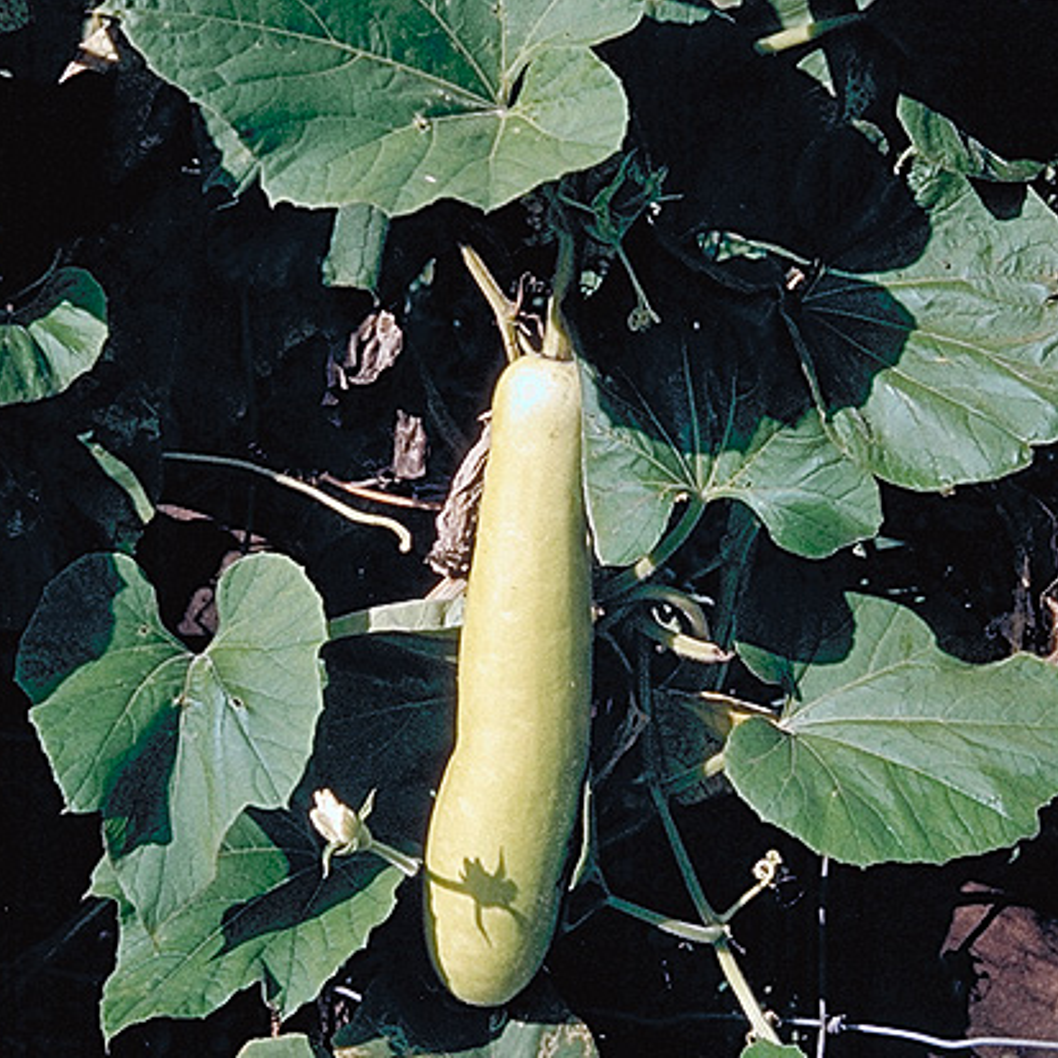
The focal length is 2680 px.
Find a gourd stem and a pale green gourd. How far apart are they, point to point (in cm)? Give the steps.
Gourd stem: pixel (557, 301), depth ~ 136.8 cm
Pale green gourd: pixel (516, 700), depth ~ 136.6 cm
Gap in the image plane ~ 20.5 cm
Depth gap = 136.8 - 136.6 = 0.2 cm
Total distance = sqrt(gap in the image plane**2 + depth gap**2) = sqrt(20.5**2 + 0.2**2) = 20.5 cm
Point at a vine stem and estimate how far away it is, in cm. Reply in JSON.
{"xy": [303, 490], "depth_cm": 157.3}
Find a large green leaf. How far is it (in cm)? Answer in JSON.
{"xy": [398, 16], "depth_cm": 128.1}
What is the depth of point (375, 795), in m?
1.493
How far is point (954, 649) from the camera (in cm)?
148.6
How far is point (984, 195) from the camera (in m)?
1.416
